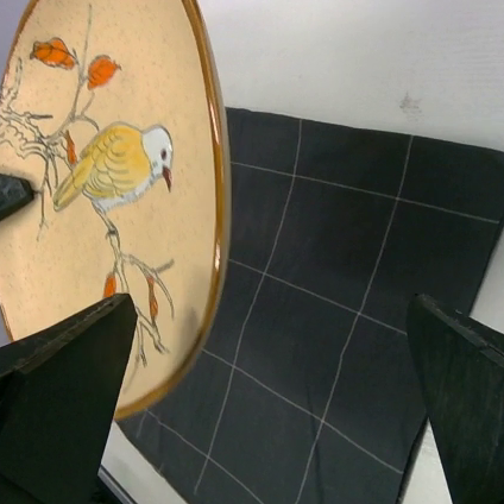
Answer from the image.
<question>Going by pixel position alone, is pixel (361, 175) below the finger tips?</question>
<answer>No</answer>
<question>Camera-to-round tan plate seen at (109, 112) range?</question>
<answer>About 8.0 inches</answer>
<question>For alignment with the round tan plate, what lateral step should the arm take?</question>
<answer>2.7 inches left</answer>
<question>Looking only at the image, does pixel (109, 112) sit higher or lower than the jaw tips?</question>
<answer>Higher</answer>
